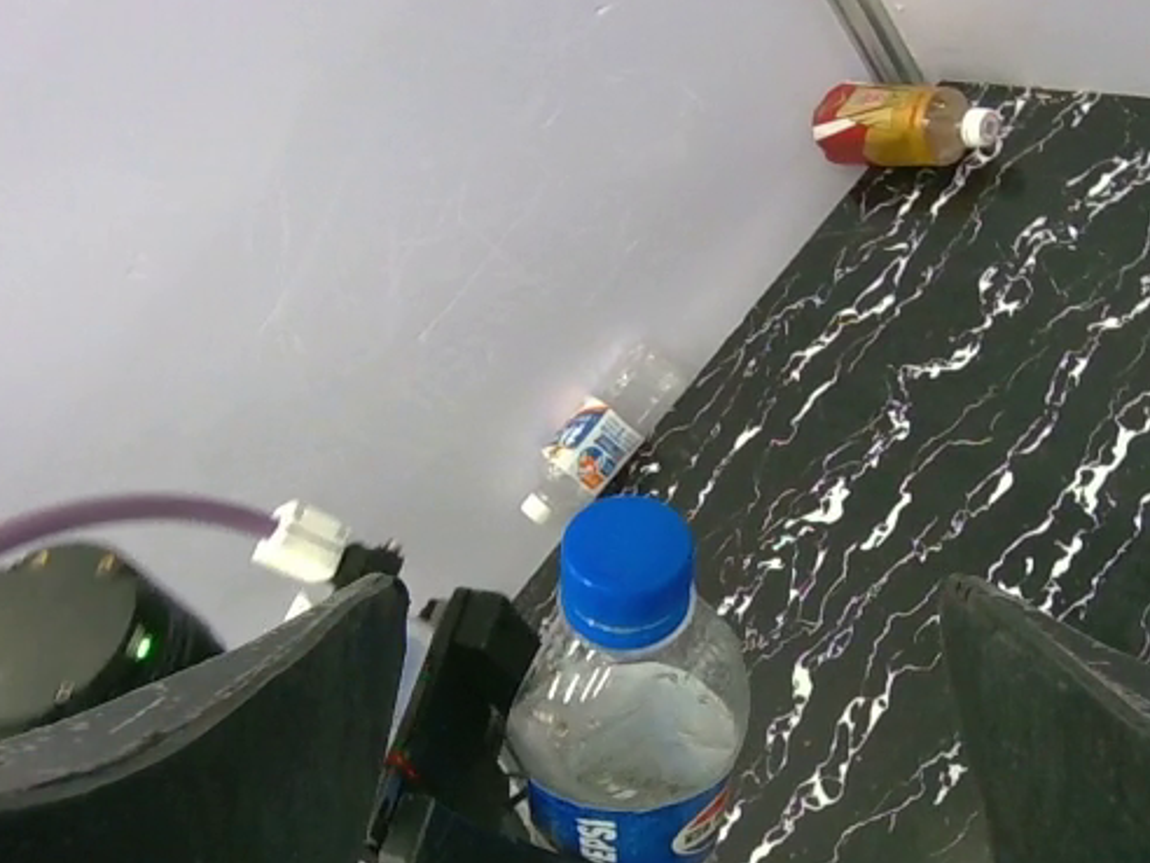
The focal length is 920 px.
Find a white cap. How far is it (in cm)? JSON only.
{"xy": [982, 122], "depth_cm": 75.9}
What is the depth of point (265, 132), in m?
0.660
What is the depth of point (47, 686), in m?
0.243
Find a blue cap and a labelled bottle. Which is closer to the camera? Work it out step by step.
Blue cap: pixel (627, 546), depth ≈ 20.6 cm
Labelled bottle: pixel (643, 382), depth ≈ 86.6 cm
Comparison: 20.6 < 86.6
Closer to the camera: blue cap
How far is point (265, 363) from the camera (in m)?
0.722
